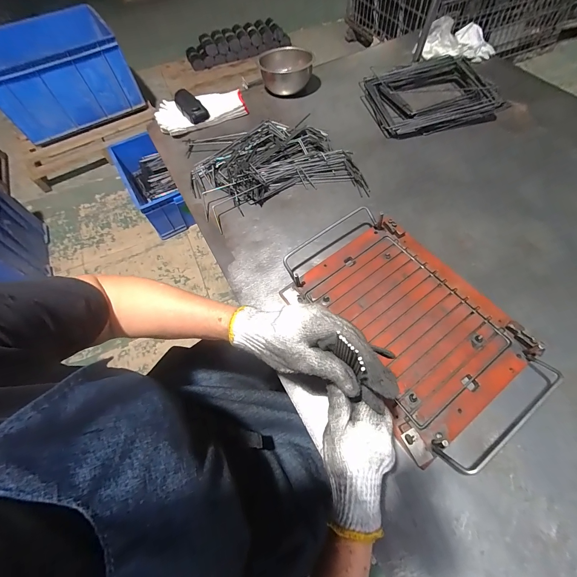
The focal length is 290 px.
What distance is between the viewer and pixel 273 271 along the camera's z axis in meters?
0.512

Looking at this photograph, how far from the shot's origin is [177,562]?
0.705 ft

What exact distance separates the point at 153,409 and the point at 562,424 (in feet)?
1.561

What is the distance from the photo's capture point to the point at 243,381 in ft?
1.734

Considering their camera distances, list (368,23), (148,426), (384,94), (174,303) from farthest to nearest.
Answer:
(368,23) > (384,94) > (174,303) > (148,426)

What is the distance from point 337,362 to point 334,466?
9.7cm

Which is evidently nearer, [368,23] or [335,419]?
[335,419]

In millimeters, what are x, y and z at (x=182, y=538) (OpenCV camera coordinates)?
(-77, 184, 227)

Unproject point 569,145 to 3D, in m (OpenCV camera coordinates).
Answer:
(0.626, -0.318, 0.610)

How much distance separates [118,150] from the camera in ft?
4.998

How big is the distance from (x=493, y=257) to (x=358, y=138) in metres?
0.391

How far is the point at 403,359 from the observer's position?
1.347 feet

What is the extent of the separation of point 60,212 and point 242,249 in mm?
1602

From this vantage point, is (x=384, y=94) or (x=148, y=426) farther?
(x=384, y=94)

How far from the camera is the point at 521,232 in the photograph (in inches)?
19.85

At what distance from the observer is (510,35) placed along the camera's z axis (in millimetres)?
1808

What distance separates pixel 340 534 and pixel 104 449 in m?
0.204

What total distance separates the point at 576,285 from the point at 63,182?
225.6 cm

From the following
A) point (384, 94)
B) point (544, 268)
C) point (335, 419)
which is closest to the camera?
point (335, 419)

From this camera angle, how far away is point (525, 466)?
348mm

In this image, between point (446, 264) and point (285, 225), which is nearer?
point (446, 264)

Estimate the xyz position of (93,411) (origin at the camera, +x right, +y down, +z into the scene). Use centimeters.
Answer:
(-14.5, 9.1, 22.8)

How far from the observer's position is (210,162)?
0.631 metres
